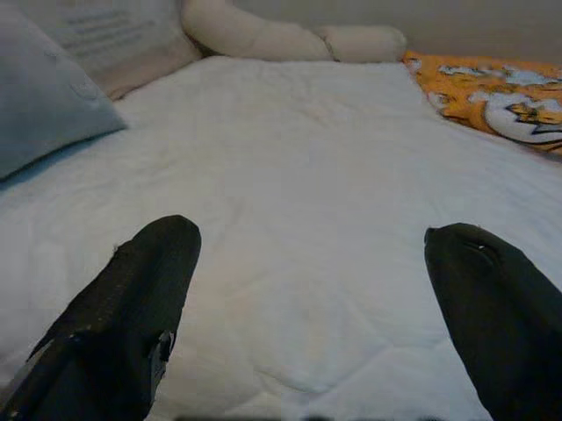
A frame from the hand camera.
Query: Depth estimate for the spot at column 275, row 213, please. Roughly is fine. Say it as you would aloud.
Result: Eighteen inches.
Query: Which has more distance from the camera: the spot at column 195, row 405 or the spot at column 542, row 96?
Result: The spot at column 542, row 96.
Query: What depth would a depth sensor at the camera report for the spot at column 506, row 126? Roughly is fine. Say it as you would aloud.
Result: Twenty-five inches.
Query: Depth to the spot at column 299, row 341, please. Roughly is fine. Say it as you would aloud.
Result: Thirteen inches.
